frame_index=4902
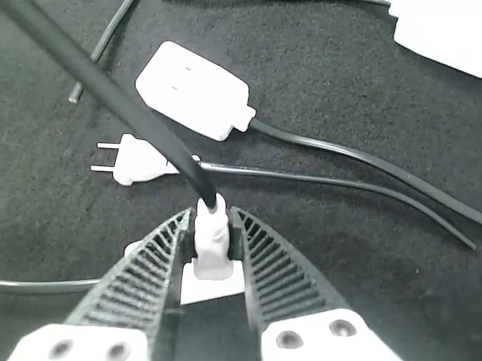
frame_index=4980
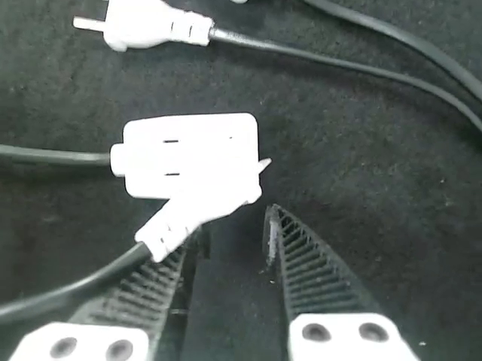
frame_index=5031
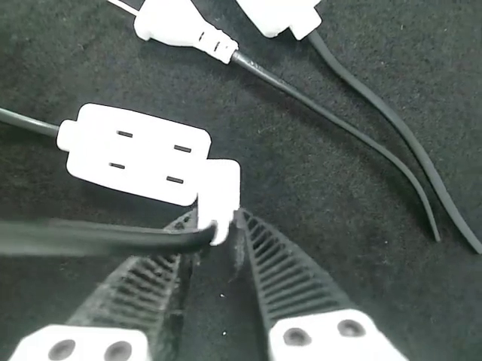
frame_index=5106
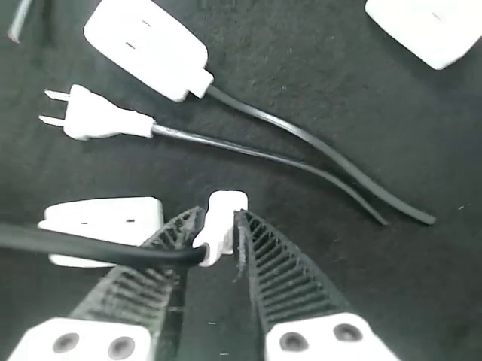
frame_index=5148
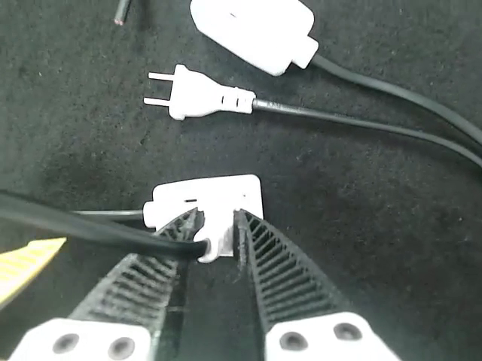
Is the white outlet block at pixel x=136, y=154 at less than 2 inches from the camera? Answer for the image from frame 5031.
No.
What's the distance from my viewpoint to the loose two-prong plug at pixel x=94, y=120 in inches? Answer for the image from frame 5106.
6.3 inches.
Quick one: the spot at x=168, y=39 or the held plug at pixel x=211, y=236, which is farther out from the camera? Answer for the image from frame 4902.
The spot at x=168, y=39.
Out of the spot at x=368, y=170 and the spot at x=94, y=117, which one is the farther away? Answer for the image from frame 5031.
The spot at x=368, y=170.
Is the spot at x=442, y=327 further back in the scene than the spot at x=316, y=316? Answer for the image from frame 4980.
Yes.
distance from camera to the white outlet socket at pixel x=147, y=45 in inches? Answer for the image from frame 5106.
5.8 inches.
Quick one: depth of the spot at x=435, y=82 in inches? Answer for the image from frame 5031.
6.0 inches.
